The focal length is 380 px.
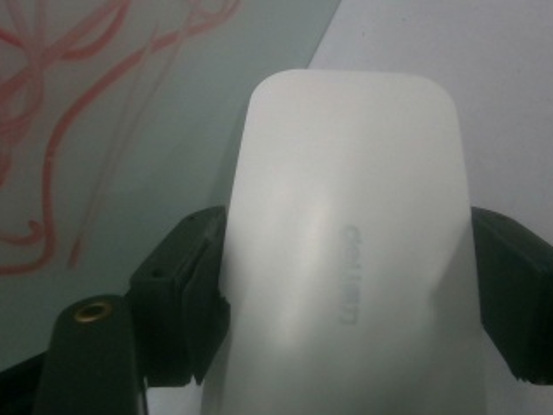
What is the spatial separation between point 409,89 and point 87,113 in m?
0.078

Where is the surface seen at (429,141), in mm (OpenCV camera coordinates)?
(38, -16, 91)

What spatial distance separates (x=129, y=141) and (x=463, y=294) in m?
0.083

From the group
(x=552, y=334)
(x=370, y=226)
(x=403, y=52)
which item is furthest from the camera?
(x=403, y=52)

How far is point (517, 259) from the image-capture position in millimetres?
67

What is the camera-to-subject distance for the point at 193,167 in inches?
4.31

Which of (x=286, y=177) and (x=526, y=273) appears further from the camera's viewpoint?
(x=286, y=177)

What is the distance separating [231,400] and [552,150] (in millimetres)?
132

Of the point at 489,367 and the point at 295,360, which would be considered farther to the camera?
the point at 489,367

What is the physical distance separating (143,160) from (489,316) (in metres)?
0.088

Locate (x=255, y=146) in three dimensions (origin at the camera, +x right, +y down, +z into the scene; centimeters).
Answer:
(-0.5, -1.5, 9.5)

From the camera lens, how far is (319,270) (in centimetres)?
7.9

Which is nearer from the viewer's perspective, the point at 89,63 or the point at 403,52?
the point at 89,63

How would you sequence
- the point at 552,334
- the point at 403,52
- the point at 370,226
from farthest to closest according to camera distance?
the point at 403,52 → the point at 370,226 → the point at 552,334

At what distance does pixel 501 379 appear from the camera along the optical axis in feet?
0.309

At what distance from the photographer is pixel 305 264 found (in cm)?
8.0

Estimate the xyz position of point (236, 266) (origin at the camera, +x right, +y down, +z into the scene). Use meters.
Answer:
(-0.009, 0.013, 0.084)

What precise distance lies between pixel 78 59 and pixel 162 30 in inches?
0.90

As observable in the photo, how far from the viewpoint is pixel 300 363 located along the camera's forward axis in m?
0.071

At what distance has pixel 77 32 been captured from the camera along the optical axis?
0.256 feet

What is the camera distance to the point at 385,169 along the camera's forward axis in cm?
8.8

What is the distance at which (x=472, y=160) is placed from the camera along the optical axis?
127 millimetres

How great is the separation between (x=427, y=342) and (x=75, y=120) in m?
0.085
